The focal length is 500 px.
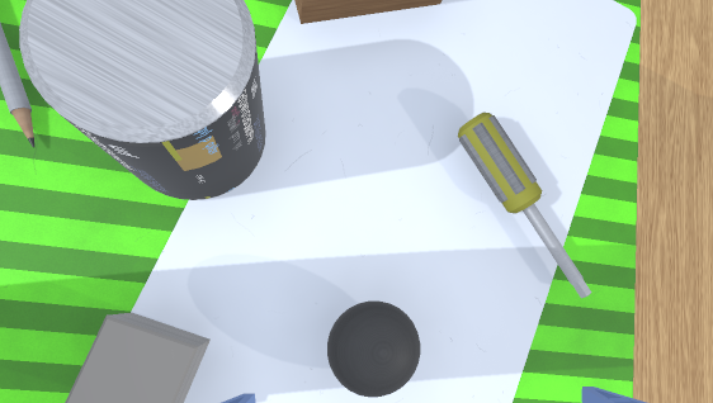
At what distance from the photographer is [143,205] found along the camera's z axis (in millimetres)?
270

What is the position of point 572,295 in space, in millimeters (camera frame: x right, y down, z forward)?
(133, 58, 294)

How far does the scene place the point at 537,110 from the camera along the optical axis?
12.34 inches

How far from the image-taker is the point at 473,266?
28.9cm

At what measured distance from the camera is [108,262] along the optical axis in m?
0.263

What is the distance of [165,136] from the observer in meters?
0.171

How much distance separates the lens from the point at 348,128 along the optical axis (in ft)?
0.963

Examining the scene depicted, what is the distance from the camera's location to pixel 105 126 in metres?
0.167

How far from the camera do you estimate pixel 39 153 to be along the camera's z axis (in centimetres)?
26.8

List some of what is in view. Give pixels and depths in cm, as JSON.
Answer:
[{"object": "can", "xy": [150, 62], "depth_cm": 17.2}, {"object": "screwdriver", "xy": [514, 184], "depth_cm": 27.6}, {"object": "ball", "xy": [373, 349], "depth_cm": 22.6}, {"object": "cube", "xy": [136, 373], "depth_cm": 21.7}]
